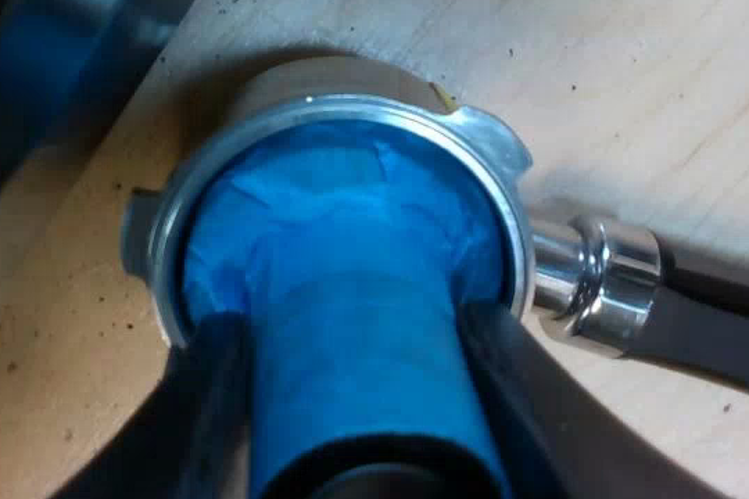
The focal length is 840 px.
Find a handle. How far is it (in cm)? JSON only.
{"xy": [622, 291], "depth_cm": 15.3}
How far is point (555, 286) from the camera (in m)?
0.154
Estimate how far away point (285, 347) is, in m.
0.093
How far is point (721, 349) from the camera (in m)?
0.158
